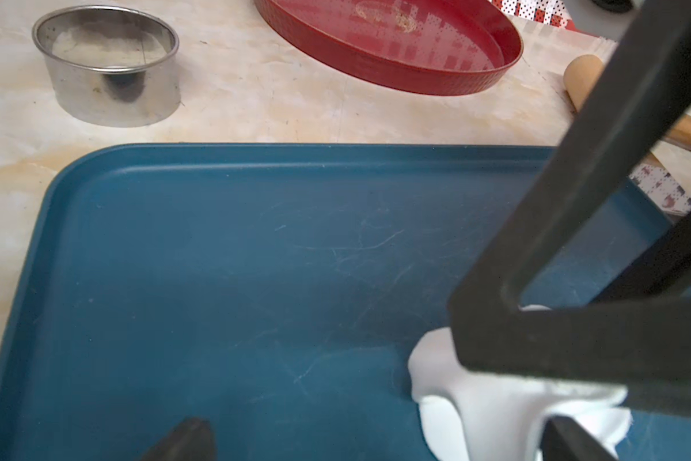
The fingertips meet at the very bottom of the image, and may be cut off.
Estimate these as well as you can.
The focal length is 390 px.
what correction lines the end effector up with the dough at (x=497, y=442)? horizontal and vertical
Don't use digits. Right: three centimetres, then down: one centimetre.
